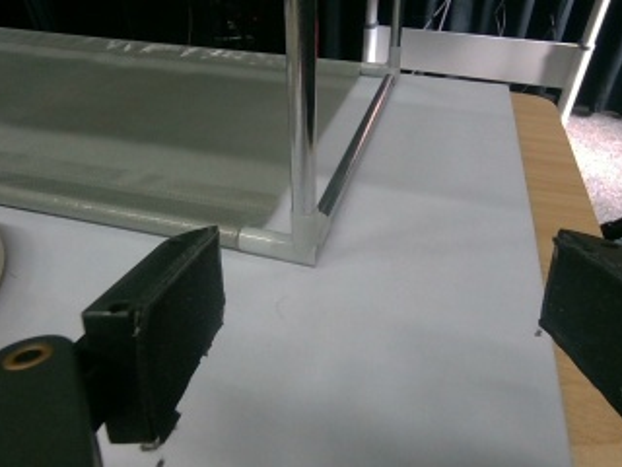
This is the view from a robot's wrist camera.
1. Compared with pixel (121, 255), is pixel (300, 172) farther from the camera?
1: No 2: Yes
1: No
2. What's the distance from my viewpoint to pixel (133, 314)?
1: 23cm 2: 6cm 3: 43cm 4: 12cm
2: 6cm
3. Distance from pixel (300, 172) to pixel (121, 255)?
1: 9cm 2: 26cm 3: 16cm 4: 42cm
1: 9cm
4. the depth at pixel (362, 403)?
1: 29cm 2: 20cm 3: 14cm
3: 14cm
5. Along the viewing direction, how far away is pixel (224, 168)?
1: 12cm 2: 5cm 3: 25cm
3: 25cm
